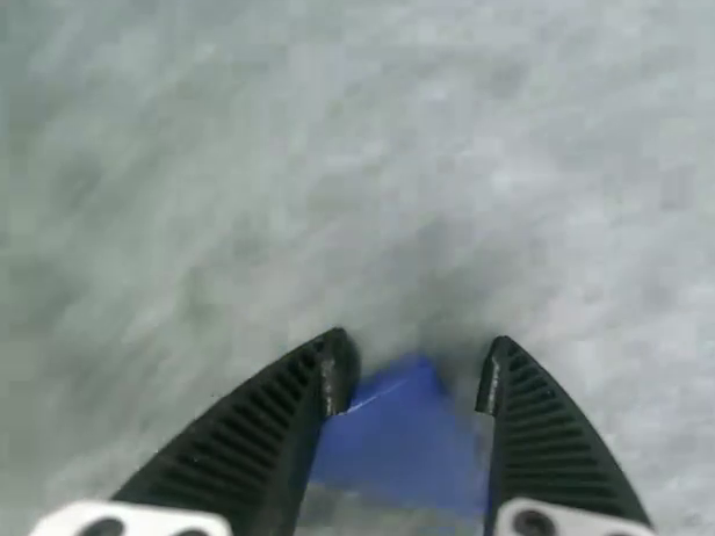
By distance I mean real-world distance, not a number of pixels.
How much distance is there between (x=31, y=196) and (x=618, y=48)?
0.475 feet

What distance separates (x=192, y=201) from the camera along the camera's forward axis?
0.12 metres

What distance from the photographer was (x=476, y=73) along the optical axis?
0.417ft

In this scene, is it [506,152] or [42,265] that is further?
[506,152]

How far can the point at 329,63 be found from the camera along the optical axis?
4.57 inches

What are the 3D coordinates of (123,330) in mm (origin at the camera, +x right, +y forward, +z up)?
(-53, 120, -14)

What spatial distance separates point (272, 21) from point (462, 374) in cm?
10.4

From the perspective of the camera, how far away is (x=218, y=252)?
0.12 meters

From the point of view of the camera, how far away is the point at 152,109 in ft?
0.36

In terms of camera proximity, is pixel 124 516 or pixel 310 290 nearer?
pixel 124 516

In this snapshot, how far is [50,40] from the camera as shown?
0.10m

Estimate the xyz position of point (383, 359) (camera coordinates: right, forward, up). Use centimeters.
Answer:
(0.7, 14.3, -2.5)

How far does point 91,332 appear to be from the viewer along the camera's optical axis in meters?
0.12

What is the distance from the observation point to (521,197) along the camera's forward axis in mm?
142

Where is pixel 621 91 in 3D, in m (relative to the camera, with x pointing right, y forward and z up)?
(0.071, 0.142, 0.048)

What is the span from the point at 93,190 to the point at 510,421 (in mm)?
95

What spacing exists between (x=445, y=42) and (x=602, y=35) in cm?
4.6

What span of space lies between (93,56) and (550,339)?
0.14m

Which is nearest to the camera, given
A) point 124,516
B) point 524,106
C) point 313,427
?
point 124,516

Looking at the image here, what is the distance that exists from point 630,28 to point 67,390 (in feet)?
0.54

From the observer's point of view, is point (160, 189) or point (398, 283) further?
point (398, 283)

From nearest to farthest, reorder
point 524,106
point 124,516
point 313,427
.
point 124,516, point 313,427, point 524,106

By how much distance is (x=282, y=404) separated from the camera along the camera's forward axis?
0.334 feet
